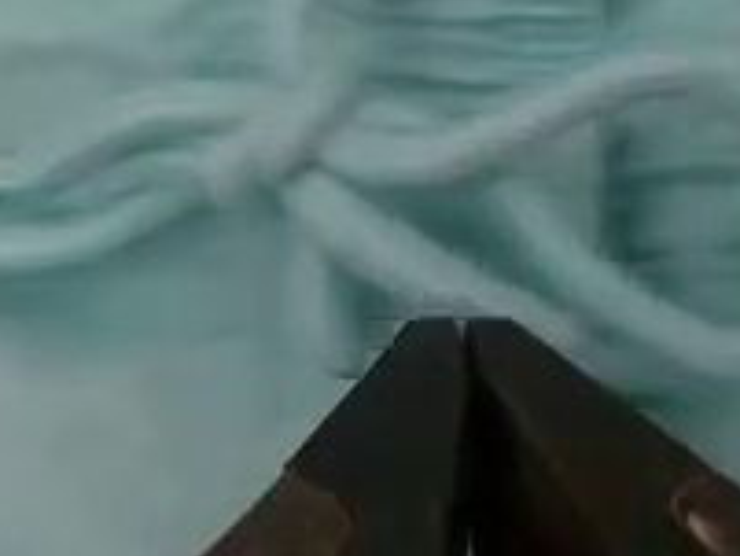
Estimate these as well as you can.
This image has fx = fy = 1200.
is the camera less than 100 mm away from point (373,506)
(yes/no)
Yes
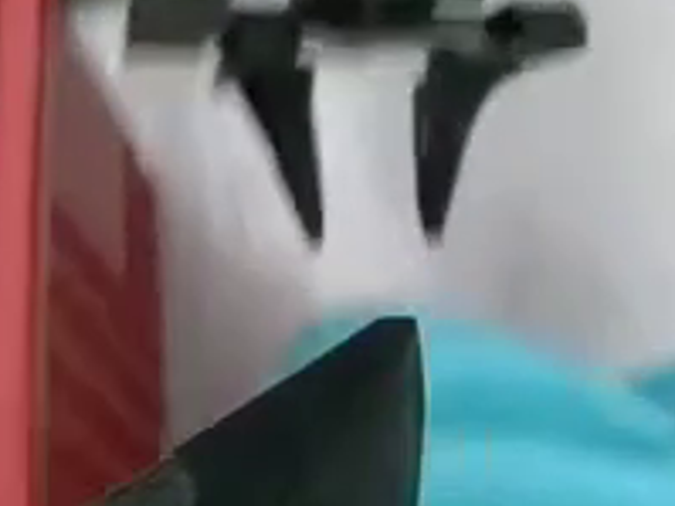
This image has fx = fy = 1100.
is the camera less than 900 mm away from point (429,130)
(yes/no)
Yes
